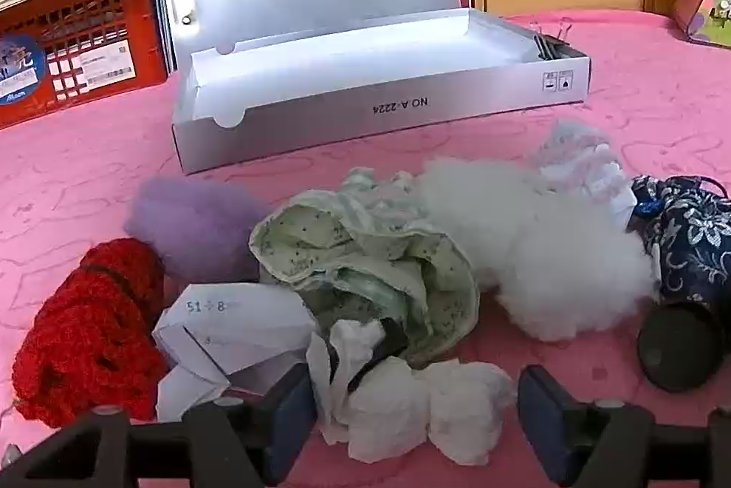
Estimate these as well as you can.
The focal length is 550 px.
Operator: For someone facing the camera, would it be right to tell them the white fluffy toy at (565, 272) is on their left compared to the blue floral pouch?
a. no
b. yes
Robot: a
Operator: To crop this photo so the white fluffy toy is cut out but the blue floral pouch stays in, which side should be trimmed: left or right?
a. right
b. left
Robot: b
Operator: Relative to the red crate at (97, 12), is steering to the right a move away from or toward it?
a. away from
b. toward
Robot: a
